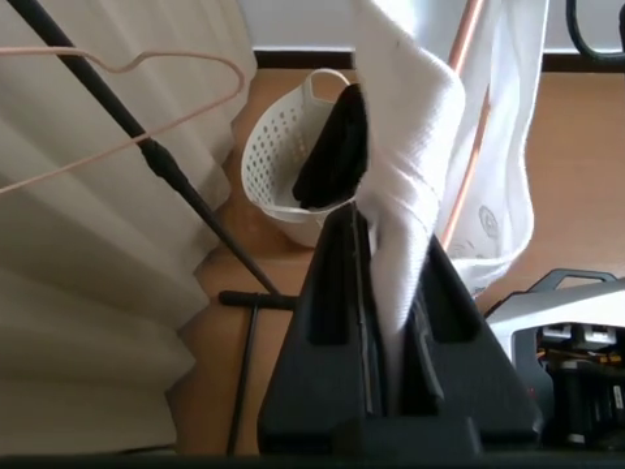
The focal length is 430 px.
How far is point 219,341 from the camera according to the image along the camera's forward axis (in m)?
1.341

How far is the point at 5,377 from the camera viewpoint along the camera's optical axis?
0.752m

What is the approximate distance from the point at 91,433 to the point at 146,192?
0.539 meters

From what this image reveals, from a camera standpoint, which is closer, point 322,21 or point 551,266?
point 551,266

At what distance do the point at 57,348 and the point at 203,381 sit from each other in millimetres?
559

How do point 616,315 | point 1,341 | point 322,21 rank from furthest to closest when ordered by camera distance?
point 322,21 → point 616,315 → point 1,341

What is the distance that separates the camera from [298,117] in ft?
4.402

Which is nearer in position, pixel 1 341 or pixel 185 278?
pixel 1 341

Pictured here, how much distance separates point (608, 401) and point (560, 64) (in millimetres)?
1221

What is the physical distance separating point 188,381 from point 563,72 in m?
1.697

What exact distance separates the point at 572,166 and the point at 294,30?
3.683 feet

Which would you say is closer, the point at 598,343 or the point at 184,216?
the point at 598,343

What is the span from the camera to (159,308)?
1183 millimetres

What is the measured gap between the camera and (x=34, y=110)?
751mm

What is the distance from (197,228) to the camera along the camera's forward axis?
4.308ft

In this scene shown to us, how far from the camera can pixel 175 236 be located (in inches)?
49.02

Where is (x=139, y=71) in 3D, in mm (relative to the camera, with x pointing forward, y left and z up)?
(969, 382, 365)

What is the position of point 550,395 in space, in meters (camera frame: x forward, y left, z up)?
(0.892, -0.522, -0.354)

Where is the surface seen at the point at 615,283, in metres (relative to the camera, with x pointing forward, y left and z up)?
(0.929, -0.700, -0.113)

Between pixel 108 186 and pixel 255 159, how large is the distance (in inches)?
17.32

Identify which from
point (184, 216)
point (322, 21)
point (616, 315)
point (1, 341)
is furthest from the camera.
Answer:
point (322, 21)

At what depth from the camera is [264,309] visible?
4.436ft

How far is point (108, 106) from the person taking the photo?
50.0cm
